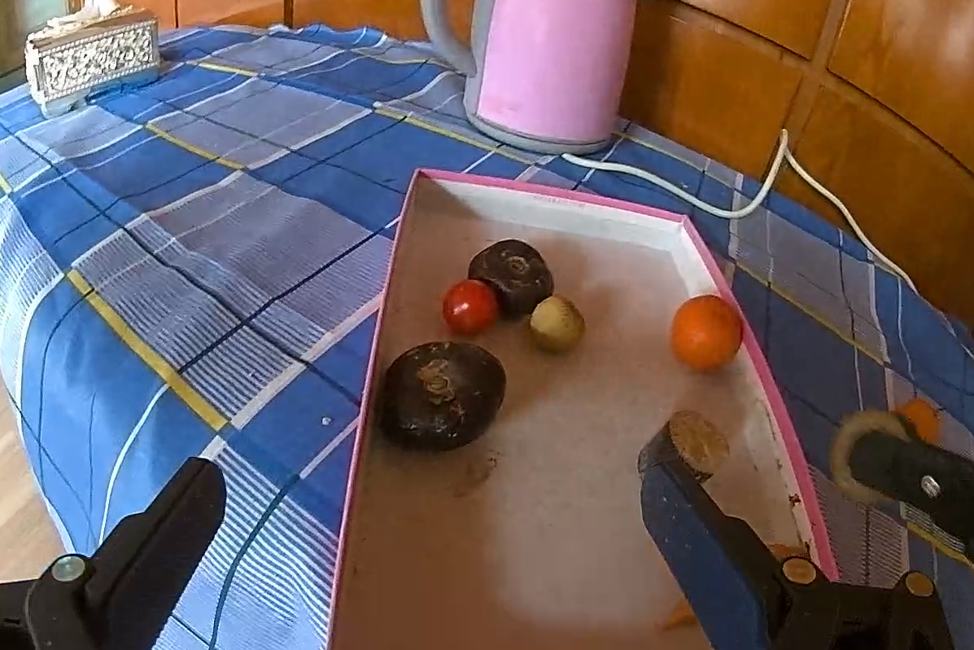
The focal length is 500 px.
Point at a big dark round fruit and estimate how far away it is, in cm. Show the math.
Pixel: (443, 391)
Edge pixels: (381, 390), (501, 401)
Span in pixels = sqrt((501 - 381)**2 + (401 - 390)**2) = 121 px
Physical span ~ 4.6 cm
Distance from the camera = focal length * physical span / span in pixels = 500 * 4.6 / 121 = 19.0 cm
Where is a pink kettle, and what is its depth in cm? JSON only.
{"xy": [542, 67], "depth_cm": 36.8}
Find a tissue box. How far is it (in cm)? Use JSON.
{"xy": [72, 59], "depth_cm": 41.2}
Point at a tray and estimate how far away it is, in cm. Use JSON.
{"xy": [506, 596], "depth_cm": 15.3}
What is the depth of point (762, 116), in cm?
43.7
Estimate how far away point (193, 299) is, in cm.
24.2
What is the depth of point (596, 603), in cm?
15.2
